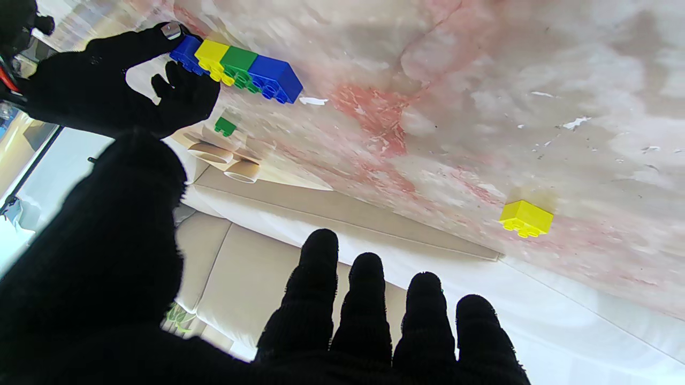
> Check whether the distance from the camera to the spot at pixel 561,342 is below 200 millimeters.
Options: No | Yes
No
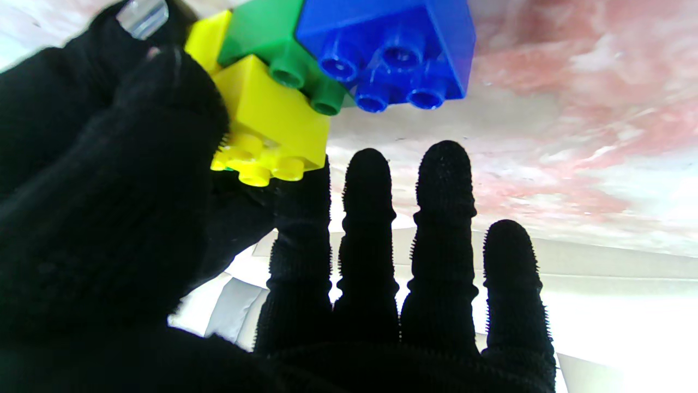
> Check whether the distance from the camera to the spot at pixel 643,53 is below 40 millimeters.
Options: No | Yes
No
